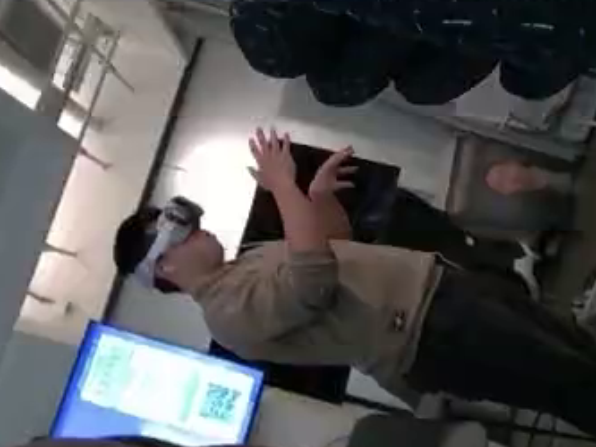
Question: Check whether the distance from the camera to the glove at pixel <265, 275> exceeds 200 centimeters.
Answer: Not in frame

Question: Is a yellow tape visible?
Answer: No

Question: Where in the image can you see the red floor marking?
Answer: Can't see any red floor marking

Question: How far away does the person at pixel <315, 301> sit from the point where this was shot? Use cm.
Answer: 153

